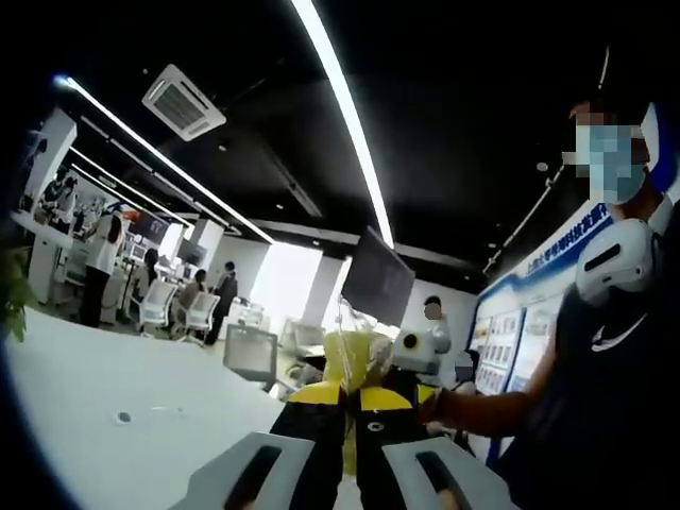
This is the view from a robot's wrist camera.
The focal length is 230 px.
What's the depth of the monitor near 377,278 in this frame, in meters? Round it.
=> 1.04 meters
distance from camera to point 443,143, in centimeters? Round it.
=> 175 centimeters
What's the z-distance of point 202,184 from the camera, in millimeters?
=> 3280 millimeters
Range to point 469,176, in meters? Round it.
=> 2.02 meters
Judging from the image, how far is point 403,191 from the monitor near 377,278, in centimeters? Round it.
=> 206 centimeters
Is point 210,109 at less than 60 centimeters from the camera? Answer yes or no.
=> No
